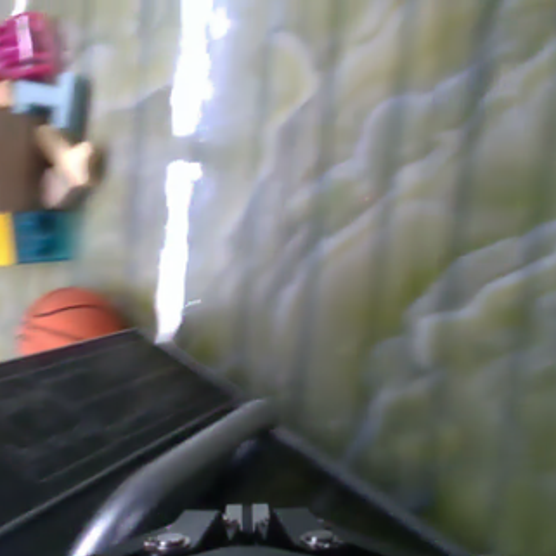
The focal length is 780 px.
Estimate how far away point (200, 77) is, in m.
0.470
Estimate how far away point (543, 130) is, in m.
0.404
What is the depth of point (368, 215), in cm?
44.1
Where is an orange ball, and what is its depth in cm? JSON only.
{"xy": [71, 317], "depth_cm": 46.0}
